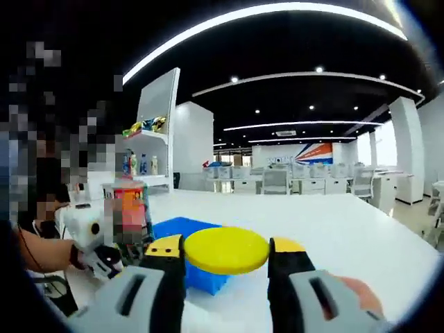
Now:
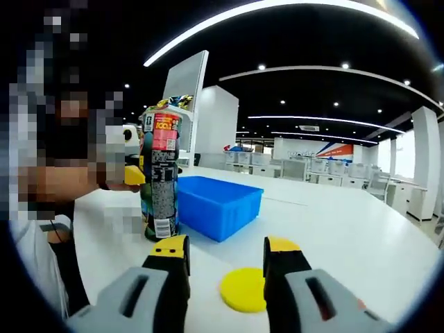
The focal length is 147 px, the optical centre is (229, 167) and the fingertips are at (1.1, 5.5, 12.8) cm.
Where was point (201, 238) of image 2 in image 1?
[193, 291]
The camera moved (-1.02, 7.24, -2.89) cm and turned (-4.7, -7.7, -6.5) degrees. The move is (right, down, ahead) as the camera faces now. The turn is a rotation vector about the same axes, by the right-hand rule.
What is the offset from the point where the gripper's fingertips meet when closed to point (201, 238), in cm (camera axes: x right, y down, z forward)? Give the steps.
Same point in image 1: (193, 291)
Lens distortion: too large to triangulate
Depth ~ 23.8 cm
Right of the camera ~ -5.0 cm
Down from the camera ~ 12.8 cm
From the fingertips = (right, down, depth) - fingertips = (-5.0, 12.8, 23.8) - (1.1, 5.5, 12.8) = (-6.1, 7.3, 11.0) cm
Between the fingers? no
